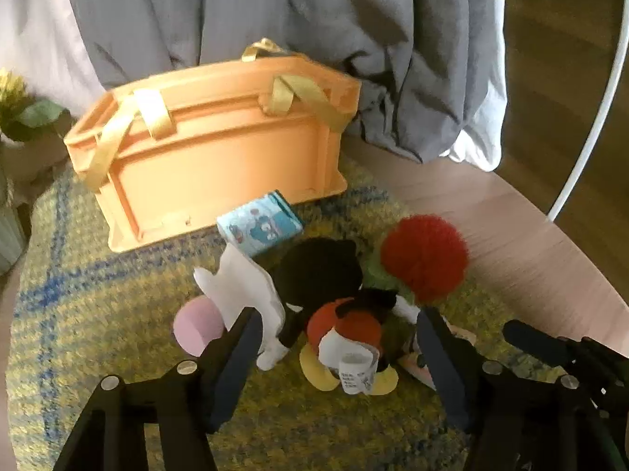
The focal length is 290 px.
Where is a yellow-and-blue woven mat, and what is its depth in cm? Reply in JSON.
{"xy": [124, 294], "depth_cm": 21.5}
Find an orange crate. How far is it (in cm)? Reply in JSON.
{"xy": [212, 150], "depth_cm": 23.9}
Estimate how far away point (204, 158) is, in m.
0.240
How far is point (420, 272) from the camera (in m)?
0.214
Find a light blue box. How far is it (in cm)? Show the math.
Pixel: (261, 229)
Opposite edges: (227, 241), (292, 209)
Apparent size = sqrt((292 - 227)^2 + (241 - 209)^2) = 72 px
Actual size ≈ 6.9 cm
Depth = focal length * actual size / apparent size = 290 * 6.9 / 72 = 27.8 cm
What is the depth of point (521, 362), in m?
0.205
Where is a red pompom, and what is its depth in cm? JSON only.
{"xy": [424, 261], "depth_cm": 21.4}
